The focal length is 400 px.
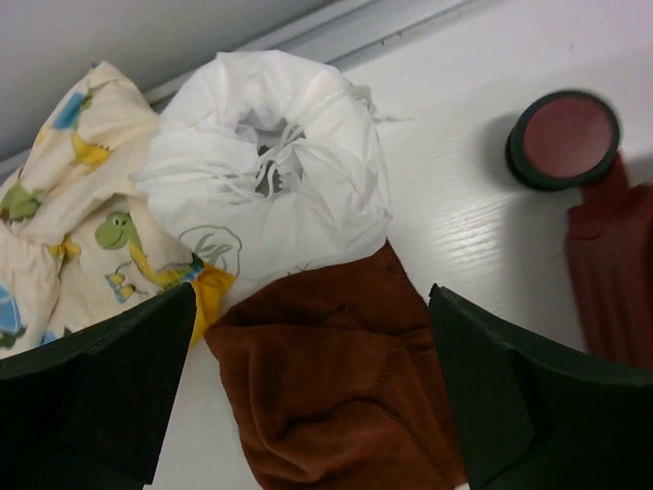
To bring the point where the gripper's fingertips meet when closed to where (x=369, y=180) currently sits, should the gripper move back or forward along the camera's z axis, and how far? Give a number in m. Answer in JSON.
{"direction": "forward", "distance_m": 0.045}

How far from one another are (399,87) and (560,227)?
0.146 meters

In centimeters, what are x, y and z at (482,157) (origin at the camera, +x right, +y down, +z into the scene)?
(10.4, -6.0, 27.3)

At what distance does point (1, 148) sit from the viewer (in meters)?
0.365

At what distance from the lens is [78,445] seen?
80 millimetres

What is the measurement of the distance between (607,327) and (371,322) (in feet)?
0.437

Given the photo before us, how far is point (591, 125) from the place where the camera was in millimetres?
213

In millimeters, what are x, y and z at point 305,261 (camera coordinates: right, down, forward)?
(-13, 8, 204)

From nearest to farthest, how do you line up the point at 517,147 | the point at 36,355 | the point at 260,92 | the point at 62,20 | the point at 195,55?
1. the point at 36,355
2. the point at 260,92
3. the point at 517,147
4. the point at 62,20
5. the point at 195,55

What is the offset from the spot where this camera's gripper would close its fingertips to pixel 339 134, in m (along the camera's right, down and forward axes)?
(0.011, -0.071, 0.041)

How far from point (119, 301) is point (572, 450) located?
285 millimetres

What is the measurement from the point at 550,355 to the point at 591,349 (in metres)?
0.205

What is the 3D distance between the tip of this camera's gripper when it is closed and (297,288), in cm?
13.8

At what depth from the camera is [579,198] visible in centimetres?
26.2

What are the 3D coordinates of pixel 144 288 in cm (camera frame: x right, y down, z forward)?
(-12.9, 3.0, 27.5)

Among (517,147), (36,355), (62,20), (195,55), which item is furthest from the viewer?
(195,55)

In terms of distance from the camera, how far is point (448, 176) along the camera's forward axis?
0.911ft

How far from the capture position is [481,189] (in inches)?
10.79

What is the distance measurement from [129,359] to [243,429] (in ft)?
0.636

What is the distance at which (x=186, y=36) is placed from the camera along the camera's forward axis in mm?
311

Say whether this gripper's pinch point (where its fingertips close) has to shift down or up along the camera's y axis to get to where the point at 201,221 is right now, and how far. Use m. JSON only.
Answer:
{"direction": "up", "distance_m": 0.031}

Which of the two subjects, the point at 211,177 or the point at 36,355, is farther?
the point at 211,177

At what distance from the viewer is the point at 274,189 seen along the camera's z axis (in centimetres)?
20.7

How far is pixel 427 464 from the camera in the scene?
249mm

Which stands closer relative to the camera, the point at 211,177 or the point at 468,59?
the point at 211,177

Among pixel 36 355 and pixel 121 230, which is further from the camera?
pixel 121 230

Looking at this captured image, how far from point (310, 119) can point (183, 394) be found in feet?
0.799
